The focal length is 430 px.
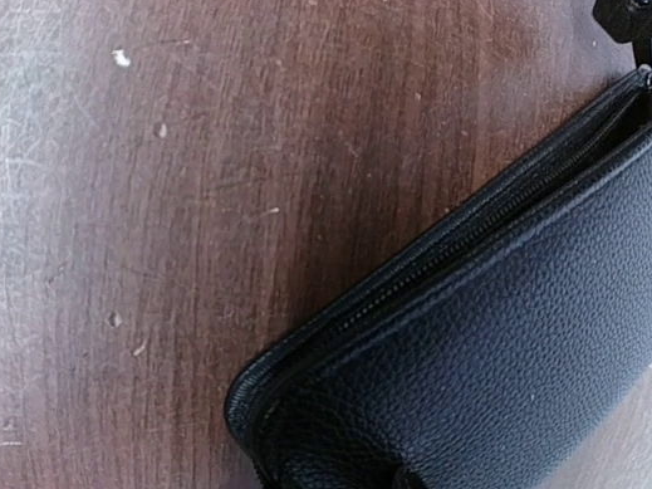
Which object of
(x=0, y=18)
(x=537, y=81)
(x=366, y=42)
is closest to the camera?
(x=0, y=18)

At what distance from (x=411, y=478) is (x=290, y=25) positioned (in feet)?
0.357

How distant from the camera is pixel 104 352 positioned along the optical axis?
8.6 cm

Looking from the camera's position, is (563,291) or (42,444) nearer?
(42,444)

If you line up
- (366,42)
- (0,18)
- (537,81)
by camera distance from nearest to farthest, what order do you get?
(0,18) < (366,42) < (537,81)

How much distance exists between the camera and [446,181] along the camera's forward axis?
114 millimetres

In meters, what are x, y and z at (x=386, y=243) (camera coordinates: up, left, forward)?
(0.000, -0.016, 0.109)

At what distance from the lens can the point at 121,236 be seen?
0.085 metres

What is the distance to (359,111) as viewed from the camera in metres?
0.103

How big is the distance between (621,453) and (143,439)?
24.8 cm

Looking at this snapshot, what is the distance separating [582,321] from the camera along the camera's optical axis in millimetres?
132

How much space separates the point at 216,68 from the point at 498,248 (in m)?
0.086

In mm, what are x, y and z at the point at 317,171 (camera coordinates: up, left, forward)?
(17, 2, 100)

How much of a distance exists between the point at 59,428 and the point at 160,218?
0.189ft

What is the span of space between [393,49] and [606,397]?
170mm

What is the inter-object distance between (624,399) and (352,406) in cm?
17.4

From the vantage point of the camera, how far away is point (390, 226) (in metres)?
0.109

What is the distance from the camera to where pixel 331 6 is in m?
0.097

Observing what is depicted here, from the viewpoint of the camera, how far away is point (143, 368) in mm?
90

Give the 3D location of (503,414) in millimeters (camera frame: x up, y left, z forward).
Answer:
(-55, -58, 123)

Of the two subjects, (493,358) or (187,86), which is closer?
(187,86)

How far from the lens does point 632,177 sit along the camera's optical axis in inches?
5.15

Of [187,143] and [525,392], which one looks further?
[525,392]
